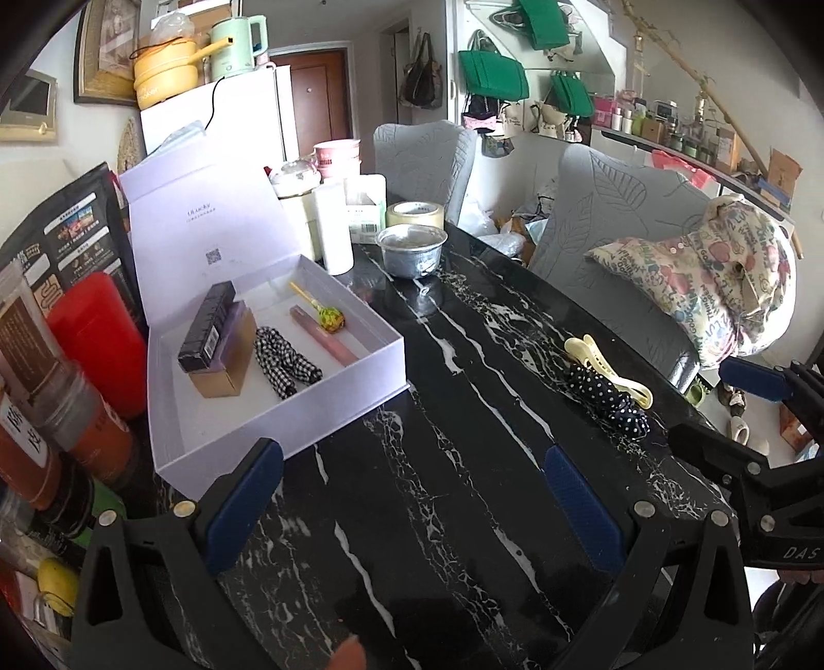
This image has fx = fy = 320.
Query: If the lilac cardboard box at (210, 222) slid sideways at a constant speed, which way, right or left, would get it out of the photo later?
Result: right
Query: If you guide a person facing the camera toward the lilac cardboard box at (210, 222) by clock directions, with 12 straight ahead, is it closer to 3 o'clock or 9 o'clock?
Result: 3 o'clock
